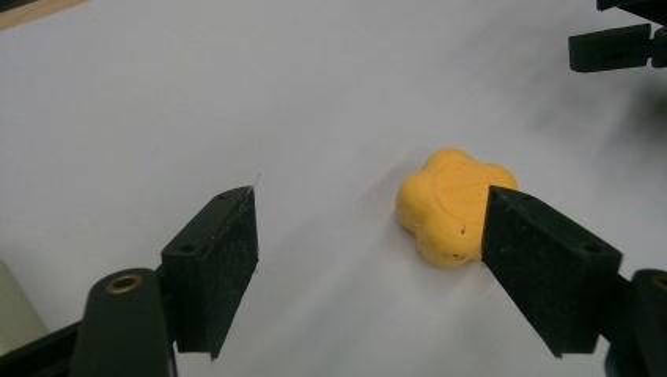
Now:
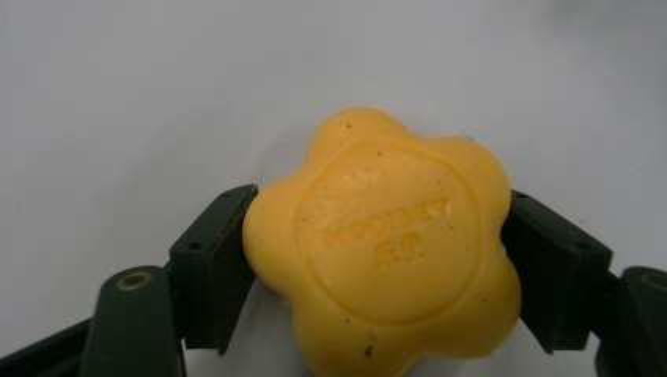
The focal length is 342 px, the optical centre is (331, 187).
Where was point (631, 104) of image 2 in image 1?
[578, 170]
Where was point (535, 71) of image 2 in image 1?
[527, 149]
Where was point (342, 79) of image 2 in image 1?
[427, 142]
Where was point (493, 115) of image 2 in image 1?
[506, 167]
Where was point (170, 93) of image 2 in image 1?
[336, 138]
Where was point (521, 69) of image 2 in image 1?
[520, 147]
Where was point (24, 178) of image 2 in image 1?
[261, 169]
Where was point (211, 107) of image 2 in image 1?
[359, 147]
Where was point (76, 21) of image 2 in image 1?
[284, 99]
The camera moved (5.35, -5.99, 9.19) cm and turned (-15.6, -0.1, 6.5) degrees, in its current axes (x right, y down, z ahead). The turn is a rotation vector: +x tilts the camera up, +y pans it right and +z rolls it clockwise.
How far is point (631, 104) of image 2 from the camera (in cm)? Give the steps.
Match in image 1: (578, 170)
Lens distortion: small
With the camera's turn undone = (578, 170) rotated by (15.6, 0.1, -6.5) degrees = (586, 42)
Parallax in y = 42 − 104 = -62 px
Pixels from centre = 42 − 187 = -145 px
Depth = (focal length × move down − pixels from centre × move ahead) / parallax = (342 × (-5.99) − (-145) × 9.19) / (-62) = (-2048.58 − (-1332.55)) / (-62) = -716.03 / (-62) = 11.5 cm
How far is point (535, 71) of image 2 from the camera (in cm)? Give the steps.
Match in image 1: (527, 149)
Lens distortion: small
With the camera's turn undone = (527, 149) rotated by (15.6, 0.1, -6.5) degrees = (532, 25)
Parallax in y = 25 − 71 = -46 px
Pixels from centre = 25 − 187 = -162 px
Depth = (focal length × move down − pixels from centre × move ahead) / parallax = (342 × (-5.99) − (-162) × 9.19) / (-46) = (-2048.58 − (-1488.78)) / (-46) = -559.8 / (-46) = 12.2 cm
